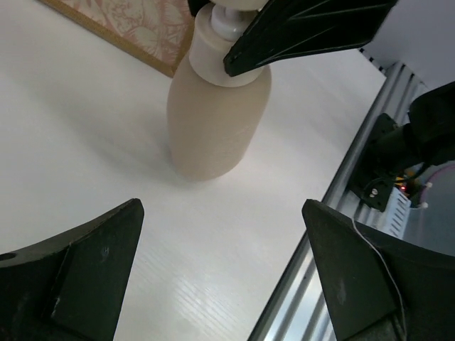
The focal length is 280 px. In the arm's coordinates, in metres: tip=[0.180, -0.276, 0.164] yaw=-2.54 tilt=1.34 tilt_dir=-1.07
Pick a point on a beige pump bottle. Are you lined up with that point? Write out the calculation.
Beige pump bottle: pixel (215, 109)
Where the gripper would land, going straight down: (166, 252)
Gap right in the picture ~ -0.005 m (as if seen from straight overhead; perspective puts the point's pixel right of the landing spot)
Gap up in the picture ~ 0.071 m
Picture right, in the arm's axes = (cos(yaw), sin(yaw)) = (cos(-2.54), sin(-2.54)) = (-0.824, -0.566)
Picture up, in the arm's axes = (-sin(yaw), cos(yaw)) = (0.566, -0.824)
Move = gap right * picture right + gap up * picture up = -0.005 * (-0.824, -0.566) + 0.071 * (0.566, -0.824) = (0.044, -0.056) m
New position = tip + move = (0.180, -0.276) + (0.044, -0.056) = (0.224, -0.332) m
Distance to move = sqrt(0.044**2 + (-0.056)**2) = 0.071 m
Lined up (within 0.02 m)? 0.071 >= 0.02, so no
